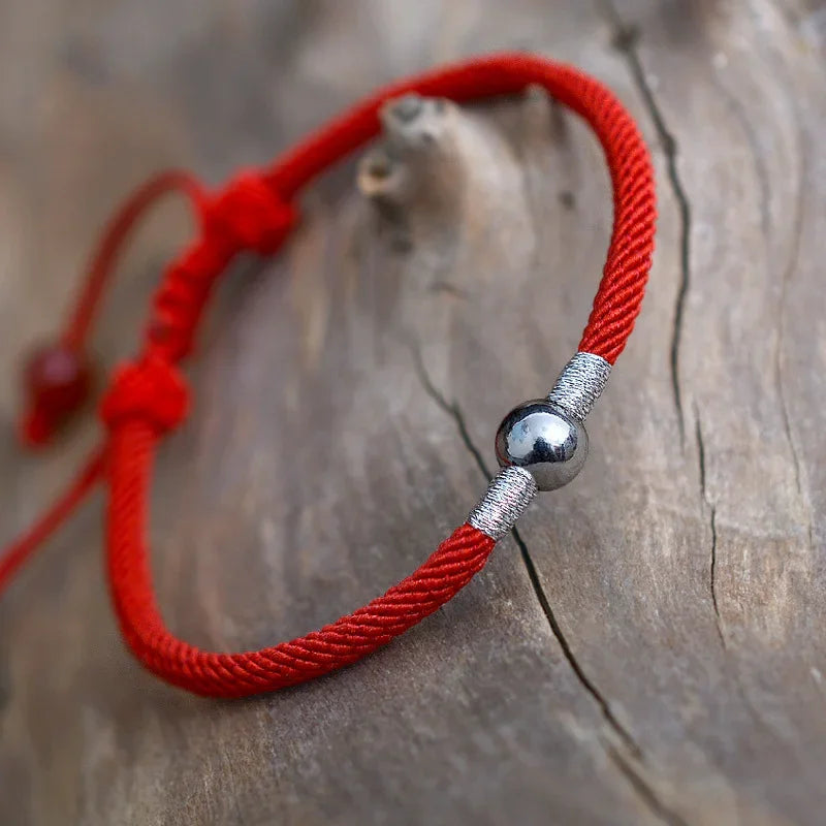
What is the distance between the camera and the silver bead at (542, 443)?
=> The depth is 12.0 cm.
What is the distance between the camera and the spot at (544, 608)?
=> The depth is 12.1 cm.
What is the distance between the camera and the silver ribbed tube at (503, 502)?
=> The depth is 12.1 cm.
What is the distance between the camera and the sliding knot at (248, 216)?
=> The depth is 15.8 cm.
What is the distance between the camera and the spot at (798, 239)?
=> The depth is 13.5 cm.
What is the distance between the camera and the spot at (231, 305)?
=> The depth is 16.5 cm.
